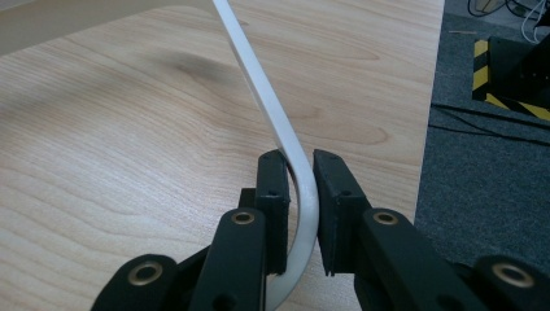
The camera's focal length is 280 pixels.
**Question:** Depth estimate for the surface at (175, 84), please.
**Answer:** 179 millimetres

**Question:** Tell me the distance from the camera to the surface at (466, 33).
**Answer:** 1128 millimetres

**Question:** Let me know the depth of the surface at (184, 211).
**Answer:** 140 millimetres

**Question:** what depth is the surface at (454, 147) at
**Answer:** 879 millimetres

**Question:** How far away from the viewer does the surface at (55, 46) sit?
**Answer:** 193 millimetres

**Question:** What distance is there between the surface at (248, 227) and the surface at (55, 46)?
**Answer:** 214 millimetres

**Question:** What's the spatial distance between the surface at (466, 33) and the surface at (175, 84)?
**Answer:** 1344 millimetres

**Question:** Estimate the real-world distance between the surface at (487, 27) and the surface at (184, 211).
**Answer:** 1469 millimetres

